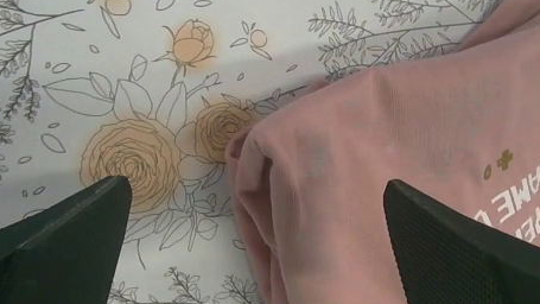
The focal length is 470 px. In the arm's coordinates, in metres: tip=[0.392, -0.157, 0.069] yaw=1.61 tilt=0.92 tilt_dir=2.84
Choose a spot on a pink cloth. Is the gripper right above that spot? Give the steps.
Pink cloth: at (502, 127)
Where the gripper would land: (203, 171)
Error right in the image ≈ 0.138 m
Error up in the image ≈ 0.019 m
Image right, in the arm's axes = (cos(yaw), sin(yaw)) = (cos(1.61), sin(1.61)) = (-0.039, 0.999)
Image up, in the arm's axes = (-sin(yaw), cos(yaw)) = (-0.999, -0.039)
Move = error right × image right + error up × image up = 0.138 × (-0.039, 0.999) + 0.019 × (-0.999, -0.039) = (-0.024, 0.137) m
Target = tip + move = (0.392, -0.157) + (-0.024, 0.137) = (0.368, -0.020) m
Length of the move = √((-0.024)² + 0.137²) = 0.139 m
Lined up (within 0.02 m)? 0.139 ≥ 0.02, so no
